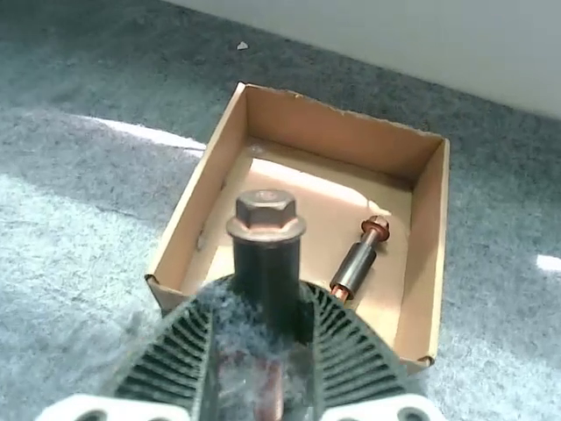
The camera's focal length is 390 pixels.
How much more distant from the viewpoint is the surface at (216, 253) than the surface at (408, 408)? Answer in m. Format: JSON
=> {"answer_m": 0.189}
How much more distant from the viewpoint is the surface at (400, 77) than the surface at (378, 404)? Answer in m. Format: JSON
=> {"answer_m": 0.309}
How much more distant from the viewpoint is the surface at (60, 99) than the sleeved bolt at (266, 250)? Answer in m. Format: JSON
=> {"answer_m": 0.227}
Depth of the surface at (449, 288) from the viewer? Answer in m. Format: JSON
=> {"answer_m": 0.270}
How far away from the viewer does the surface at (186, 164) sit? Answer in m. Format: JSON
=> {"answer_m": 0.301}
What's the straight distance from the surface at (216, 253) over to the surface at (408, 408)? Answer in m. Format: JSON
=> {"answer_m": 0.203}
How far does the surface at (378, 404) sit from the sleeved bolt at (266, 250)? Answer in m. Format: JSON
=> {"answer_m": 0.041}
